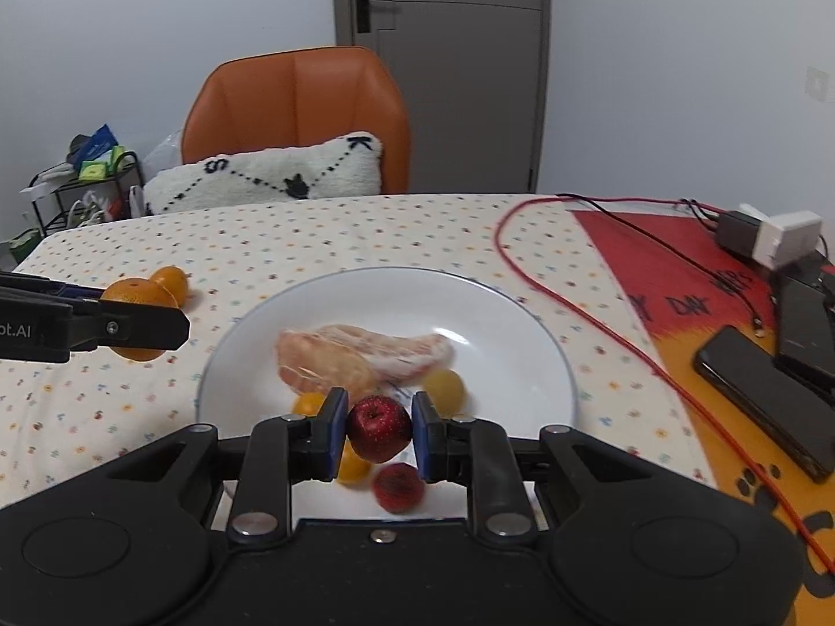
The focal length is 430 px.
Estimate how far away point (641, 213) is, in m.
0.480
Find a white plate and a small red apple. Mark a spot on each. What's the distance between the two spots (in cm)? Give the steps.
White plate: at (514, 369), depth ≈ 25.4 cm
Small red apple: at (378, 427), depth ≈ 11.6 cm
Gap in the image plane ≈ 8.2 cm
Depth gap = 25.4 - 11.6 = 13.8 cm
Total distance = sqrt(gap in the image plane^2 + depth gap^2) = sqrt(8.2^2 + 13.8^2) = 16.1 cm
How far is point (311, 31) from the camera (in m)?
1.532
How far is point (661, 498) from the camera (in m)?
0.055
